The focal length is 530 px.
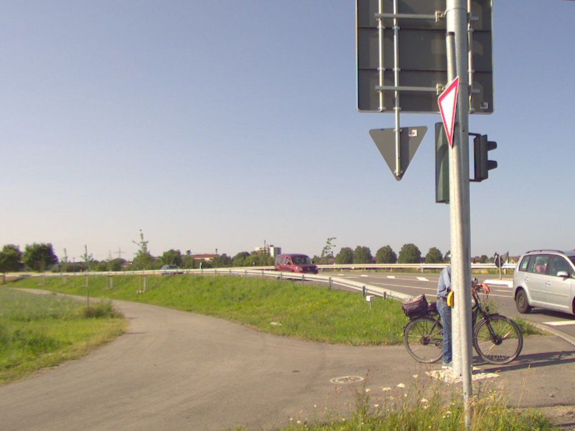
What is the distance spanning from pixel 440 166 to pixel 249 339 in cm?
650

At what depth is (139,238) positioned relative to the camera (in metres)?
55.6

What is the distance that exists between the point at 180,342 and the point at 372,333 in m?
4.35

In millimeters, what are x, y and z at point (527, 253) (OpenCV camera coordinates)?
(6545, 962, 13611)

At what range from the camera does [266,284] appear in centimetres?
3054

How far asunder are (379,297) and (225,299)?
1701cm

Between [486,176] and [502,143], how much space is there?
0.50m

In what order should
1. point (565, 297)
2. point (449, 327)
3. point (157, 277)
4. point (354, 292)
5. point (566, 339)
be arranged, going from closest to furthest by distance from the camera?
point (449, 327), point (566, 339), point (565, 297), point (354, 292), point (157, 277)

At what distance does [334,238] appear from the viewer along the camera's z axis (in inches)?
2503

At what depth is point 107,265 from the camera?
224 ft

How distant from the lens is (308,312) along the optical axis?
770 inches

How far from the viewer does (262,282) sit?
33109 mm

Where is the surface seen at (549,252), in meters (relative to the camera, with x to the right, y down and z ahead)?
(6.59, 0.87, 12.47)

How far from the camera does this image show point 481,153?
705 centimetres

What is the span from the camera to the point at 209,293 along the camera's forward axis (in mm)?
37850

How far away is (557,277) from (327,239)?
171ft

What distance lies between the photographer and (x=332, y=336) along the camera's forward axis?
11.1 m

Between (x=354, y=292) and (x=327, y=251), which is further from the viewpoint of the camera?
(x=327, y=251)

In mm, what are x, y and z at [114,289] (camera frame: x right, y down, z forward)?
(-20573, 8617, 66315)

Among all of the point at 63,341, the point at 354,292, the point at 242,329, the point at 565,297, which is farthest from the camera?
the point at 354,292

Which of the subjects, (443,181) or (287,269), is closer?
(443,181)

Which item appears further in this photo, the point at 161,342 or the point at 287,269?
the point at 287,269

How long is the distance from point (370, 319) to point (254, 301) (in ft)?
50.7
